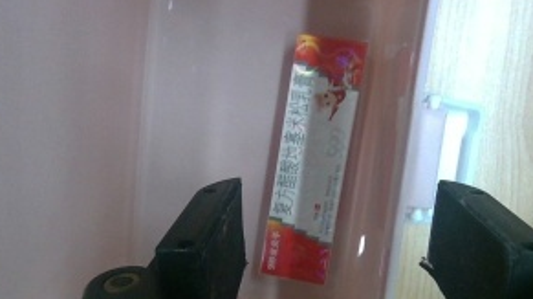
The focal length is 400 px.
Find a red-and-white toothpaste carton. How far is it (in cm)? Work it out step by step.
Pixel: (312, 158)
Edge pixels: (291, 277), (332, 39)
Span in the image = √((332 - 291)² + (277 - 39)²) = 242 px
Real span ≈ 13.8 cm
Distance from the camera = focal length · real span / span in the image = 400 · 13.8 / 242 = 22.8 cm
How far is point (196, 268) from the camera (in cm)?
7.3
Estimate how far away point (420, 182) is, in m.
0.127
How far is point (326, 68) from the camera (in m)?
0.223
